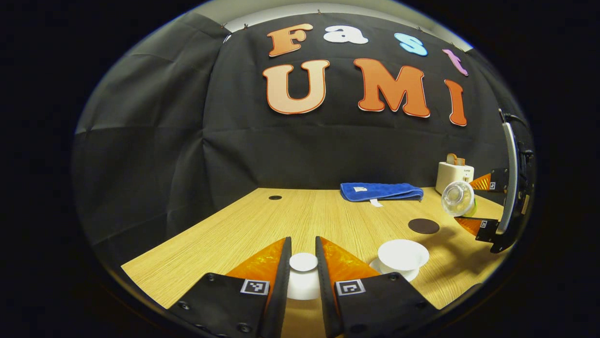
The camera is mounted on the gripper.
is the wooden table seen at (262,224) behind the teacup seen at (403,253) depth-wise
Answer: yes
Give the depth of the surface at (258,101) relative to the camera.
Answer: 26.2 in
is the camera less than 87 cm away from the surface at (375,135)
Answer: yes
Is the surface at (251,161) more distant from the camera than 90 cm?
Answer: no
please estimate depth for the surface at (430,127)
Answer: 19.9 in
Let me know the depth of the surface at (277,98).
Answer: 25.7 in
